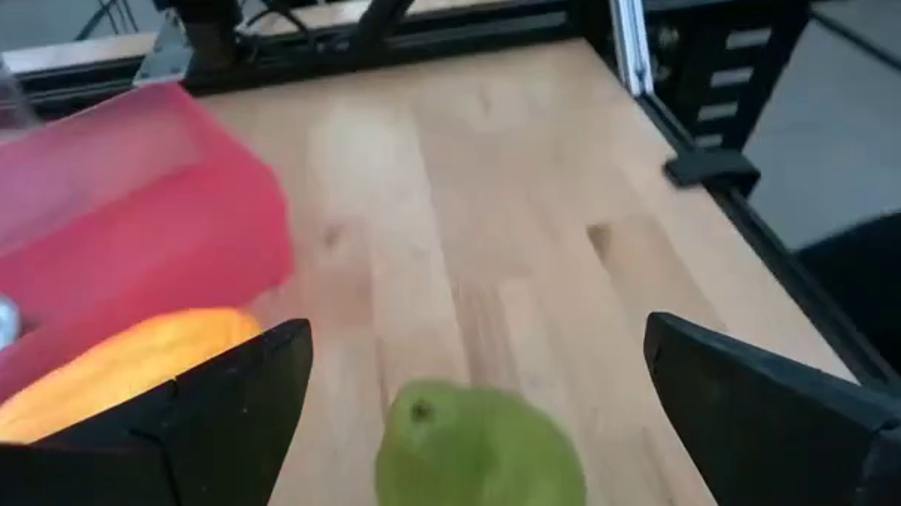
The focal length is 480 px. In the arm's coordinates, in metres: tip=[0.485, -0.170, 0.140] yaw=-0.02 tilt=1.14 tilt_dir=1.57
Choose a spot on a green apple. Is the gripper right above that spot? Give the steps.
Green apple: pixel (475, 453)
Spot straight below the gripper: (475, 434)
Error right in the picture ≈ 0.000 m
Error up in the picture ≈ -0.004 m
Picture right, in the arm's axes = (cos(yaw), sin(yaw)) = (cos(-0.02), sin(-0.02)) = (1.000, -0.020)
Picture up, in the arm's axes = (-sin(yaw), cos(yaw)) = (0.020, 1.000)
Move = error right · picture right + error up · picture up = 0.000 · (1.000, -0.020) + (-0.004) · (0.020, 1.000) = (0.000, -0.004) m
New position = tip + move = (0.485, -0.170) + (0.000, -0.004) = (0.485, -0.174) m
Distance to move = √(0.000² + (-0.004)²) = 0.004 m
Lined up (within 0.02 m)? 0.004 < 0.02, so yes
